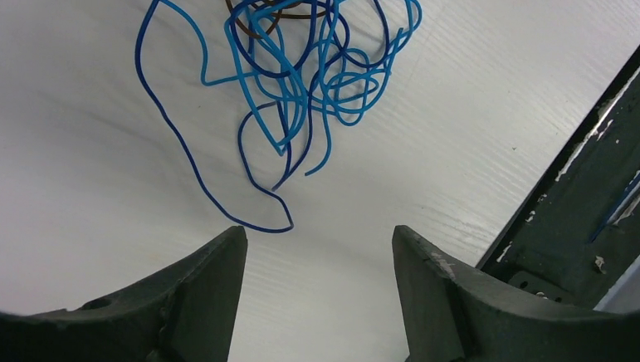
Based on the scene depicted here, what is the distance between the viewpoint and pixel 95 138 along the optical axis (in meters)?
0.182

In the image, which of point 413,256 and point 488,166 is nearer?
point 413,256

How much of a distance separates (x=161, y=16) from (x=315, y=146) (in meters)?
0.098

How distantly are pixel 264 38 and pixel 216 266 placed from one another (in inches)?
4.77

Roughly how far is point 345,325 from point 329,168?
12.0cm

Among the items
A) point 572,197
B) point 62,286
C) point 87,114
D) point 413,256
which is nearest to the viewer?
point 413,256

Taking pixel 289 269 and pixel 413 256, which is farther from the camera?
pixel 289 269

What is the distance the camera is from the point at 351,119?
7.98 inches

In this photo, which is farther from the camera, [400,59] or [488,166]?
[488,166]

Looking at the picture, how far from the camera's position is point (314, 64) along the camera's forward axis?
188mm

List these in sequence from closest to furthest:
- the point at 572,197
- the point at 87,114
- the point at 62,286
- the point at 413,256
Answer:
the point at 413,256 → the point at 87,114 → the point at 62,286 → the point at 572,197

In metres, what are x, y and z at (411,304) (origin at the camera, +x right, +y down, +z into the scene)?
(0.030, 0.041, 0.117)

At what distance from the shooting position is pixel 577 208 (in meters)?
0.253

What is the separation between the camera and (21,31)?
6.36 inches

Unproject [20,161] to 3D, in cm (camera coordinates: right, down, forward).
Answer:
(-15.0, -1.0, 17.9)

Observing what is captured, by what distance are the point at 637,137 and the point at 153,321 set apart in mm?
309

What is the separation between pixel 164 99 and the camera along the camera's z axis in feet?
0.595

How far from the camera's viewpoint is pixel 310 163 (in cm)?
20.8

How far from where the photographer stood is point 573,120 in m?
0.230

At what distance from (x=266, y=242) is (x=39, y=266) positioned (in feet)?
0.414

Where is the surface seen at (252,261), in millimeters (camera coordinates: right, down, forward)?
(-42, 50, 222)

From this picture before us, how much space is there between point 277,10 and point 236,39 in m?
0.024

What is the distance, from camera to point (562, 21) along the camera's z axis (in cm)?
20.5
